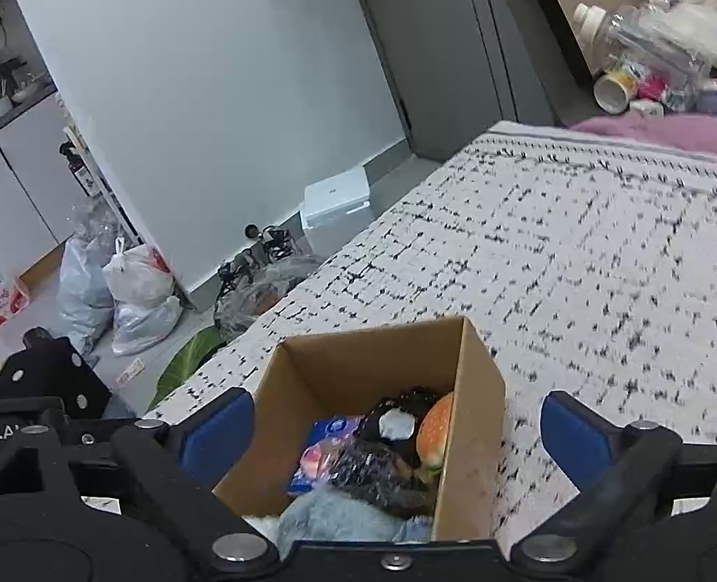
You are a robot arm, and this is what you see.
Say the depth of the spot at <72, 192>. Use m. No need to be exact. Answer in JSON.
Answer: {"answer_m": 2.23}
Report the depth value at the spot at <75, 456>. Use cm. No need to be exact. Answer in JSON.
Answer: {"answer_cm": 8}
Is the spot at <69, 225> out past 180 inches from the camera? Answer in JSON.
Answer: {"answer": false}
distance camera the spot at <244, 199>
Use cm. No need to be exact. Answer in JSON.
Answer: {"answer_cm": 151}
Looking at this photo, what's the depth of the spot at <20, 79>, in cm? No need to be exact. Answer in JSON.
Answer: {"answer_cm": 204}
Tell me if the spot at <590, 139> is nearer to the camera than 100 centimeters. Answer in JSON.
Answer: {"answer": true}
